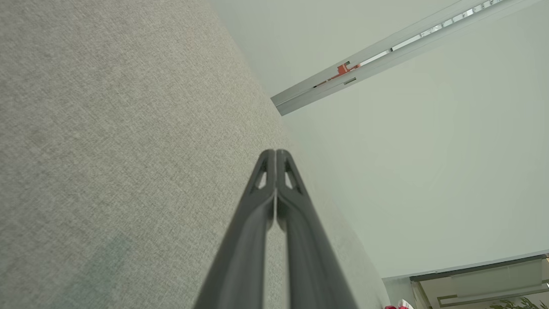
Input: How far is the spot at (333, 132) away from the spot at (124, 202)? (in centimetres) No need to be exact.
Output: 70 centimeters
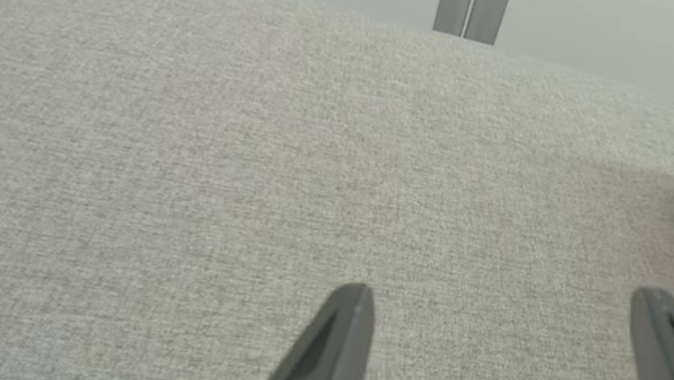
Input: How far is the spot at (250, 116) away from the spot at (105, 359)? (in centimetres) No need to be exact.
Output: 13 centimeters
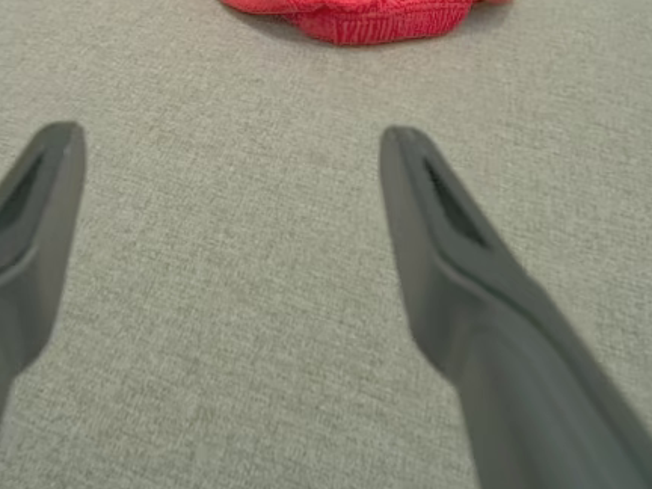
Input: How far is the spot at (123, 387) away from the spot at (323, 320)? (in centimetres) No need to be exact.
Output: 6 centimeters
